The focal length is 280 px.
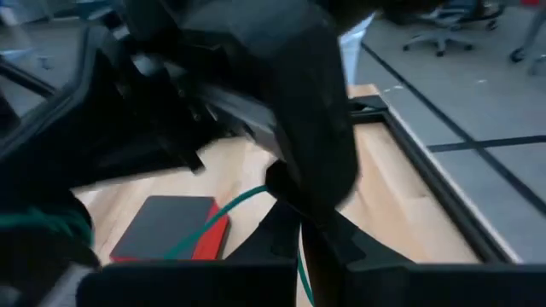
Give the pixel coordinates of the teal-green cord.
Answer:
(303, 275)

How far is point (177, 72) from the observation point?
0.10 metres

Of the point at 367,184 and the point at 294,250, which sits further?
the point at 367,184

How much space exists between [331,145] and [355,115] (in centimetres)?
50.8

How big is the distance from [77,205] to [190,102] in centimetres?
7.0

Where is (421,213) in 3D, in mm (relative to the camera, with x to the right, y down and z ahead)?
(195, 77, 362)

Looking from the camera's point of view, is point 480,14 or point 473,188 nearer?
point 473,188

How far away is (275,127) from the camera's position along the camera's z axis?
6.2 cm

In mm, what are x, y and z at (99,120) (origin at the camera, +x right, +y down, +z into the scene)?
(-65, -13, 102)

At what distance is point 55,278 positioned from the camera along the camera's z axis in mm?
102

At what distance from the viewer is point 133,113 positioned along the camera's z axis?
0.11 m

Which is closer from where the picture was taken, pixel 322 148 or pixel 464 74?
pixel 322 148

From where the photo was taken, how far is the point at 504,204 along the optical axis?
1.28 m

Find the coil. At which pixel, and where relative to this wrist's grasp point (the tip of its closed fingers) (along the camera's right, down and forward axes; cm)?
(43, 223), offset (-9.7, 0.7, -0.6)

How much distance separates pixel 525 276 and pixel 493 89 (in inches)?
111.05

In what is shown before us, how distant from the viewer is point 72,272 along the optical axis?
0.11 m

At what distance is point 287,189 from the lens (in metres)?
0.09

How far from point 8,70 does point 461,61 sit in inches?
129.91

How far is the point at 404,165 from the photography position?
17.38 inches
